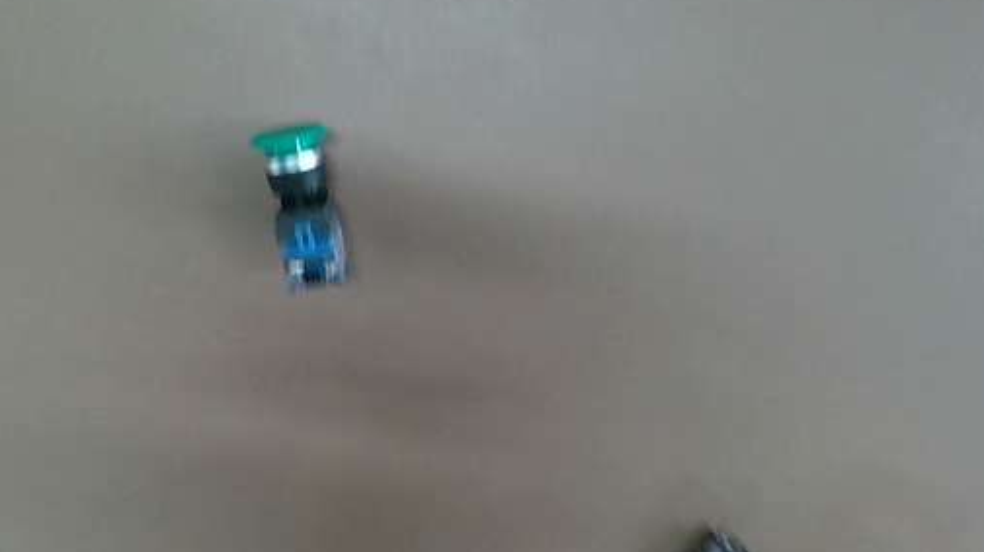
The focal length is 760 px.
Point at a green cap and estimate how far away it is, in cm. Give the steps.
Pixel: (286, 141)
Opposite edges: (255, 148), (324, 134)
Size in pixels = √((324 − 255)² + (148 − 134)²) = 70 px
Physical size ≈ 3.4 cm
Depth = focal length × physical size / size in pixels = 760 × 3.4 / 70 = 36.9 cm
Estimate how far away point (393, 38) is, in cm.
37.7
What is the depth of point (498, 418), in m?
0.44
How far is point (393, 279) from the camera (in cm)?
41.8
